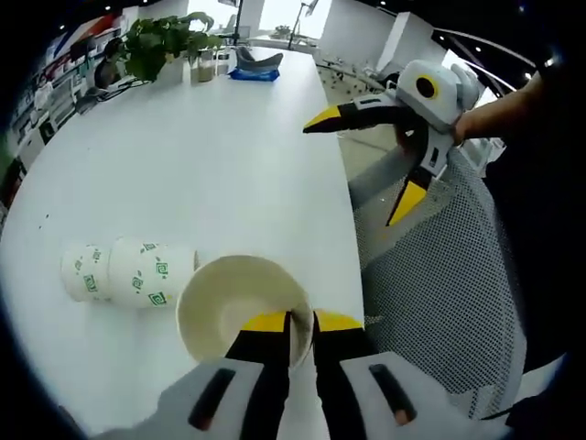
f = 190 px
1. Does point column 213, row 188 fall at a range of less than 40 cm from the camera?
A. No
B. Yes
B.
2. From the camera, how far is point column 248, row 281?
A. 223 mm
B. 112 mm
B.
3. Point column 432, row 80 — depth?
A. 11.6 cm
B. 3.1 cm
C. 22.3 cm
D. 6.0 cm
A.
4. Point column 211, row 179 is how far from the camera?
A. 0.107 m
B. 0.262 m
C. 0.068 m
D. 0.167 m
B.
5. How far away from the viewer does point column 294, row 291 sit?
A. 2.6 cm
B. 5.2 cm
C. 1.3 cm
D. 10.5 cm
D.
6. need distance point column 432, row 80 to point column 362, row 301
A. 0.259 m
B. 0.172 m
A.
